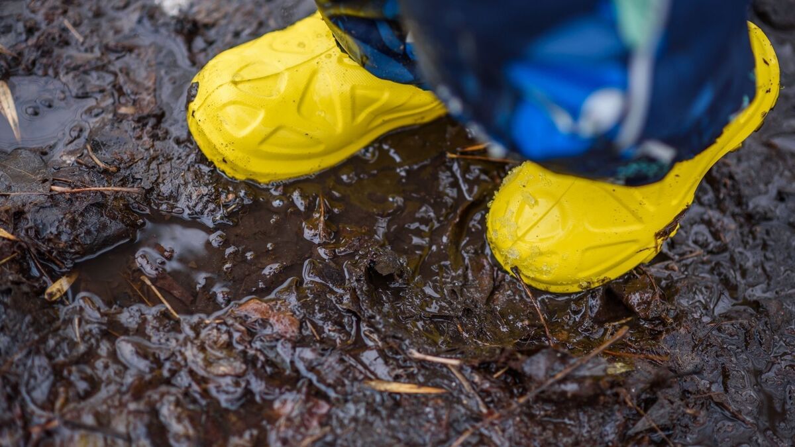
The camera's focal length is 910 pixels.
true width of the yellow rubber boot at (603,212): 7.9 centimetres.
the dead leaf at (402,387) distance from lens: 44.8 centimetres.
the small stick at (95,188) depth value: 50.1 centimetres.
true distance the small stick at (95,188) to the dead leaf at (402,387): 20.3 centimetres.
